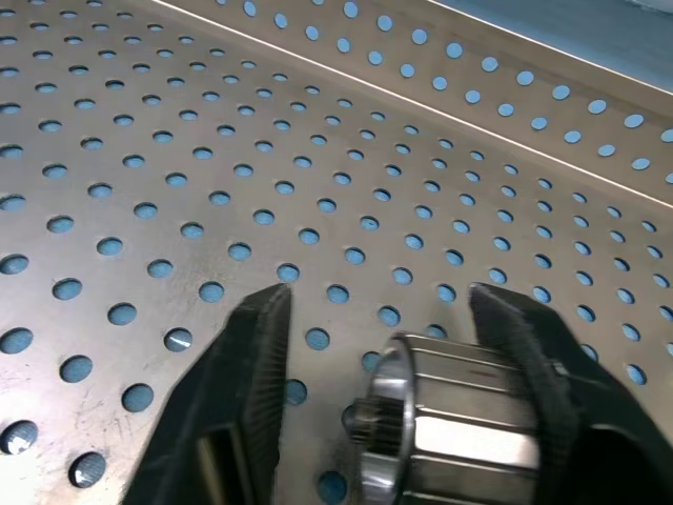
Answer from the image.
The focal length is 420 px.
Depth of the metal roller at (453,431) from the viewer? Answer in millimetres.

I'd say 68 millimetres.

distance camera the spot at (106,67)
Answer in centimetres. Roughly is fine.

Roughly 16 centimetres from the viewpoint.

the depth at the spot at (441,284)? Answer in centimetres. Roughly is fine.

13 centimetres or so.

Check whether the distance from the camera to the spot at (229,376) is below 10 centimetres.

yes

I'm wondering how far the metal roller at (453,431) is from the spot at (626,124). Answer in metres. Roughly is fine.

~0.18 metres

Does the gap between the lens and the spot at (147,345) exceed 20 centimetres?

no

